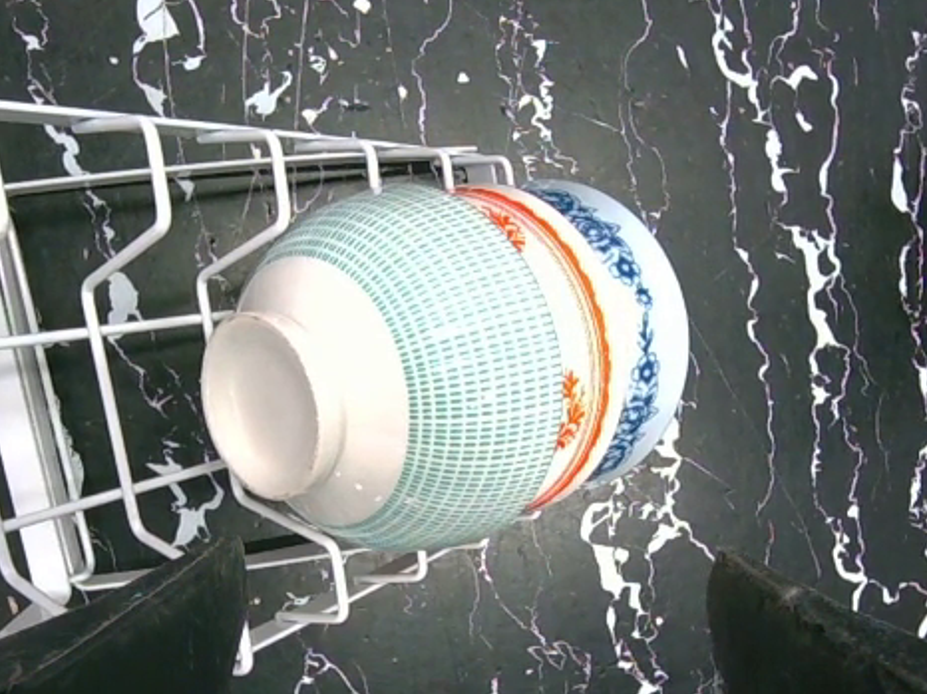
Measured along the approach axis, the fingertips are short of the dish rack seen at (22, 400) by 0.121 metres.
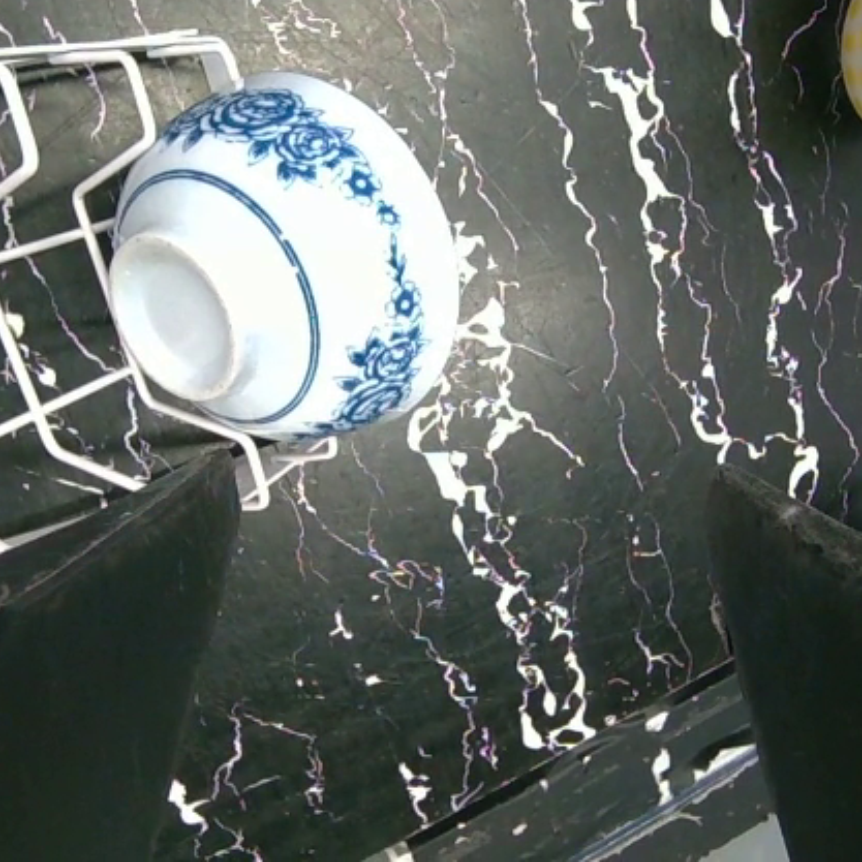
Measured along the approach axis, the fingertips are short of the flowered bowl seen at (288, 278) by 0.070 metres.
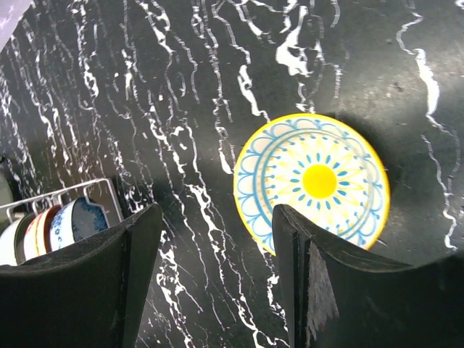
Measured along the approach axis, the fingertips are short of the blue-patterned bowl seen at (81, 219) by 0.142 metres.
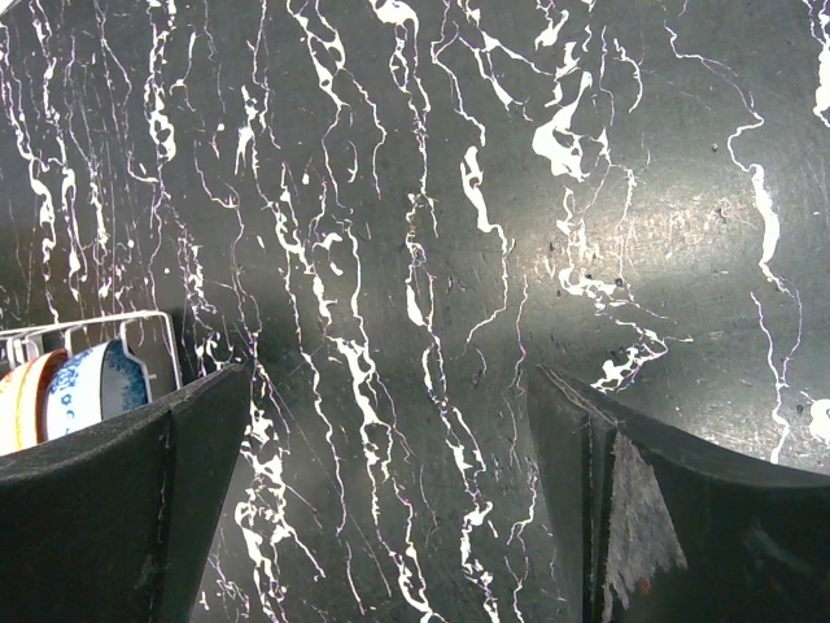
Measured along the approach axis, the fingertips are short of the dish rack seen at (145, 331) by 0.189 metres.
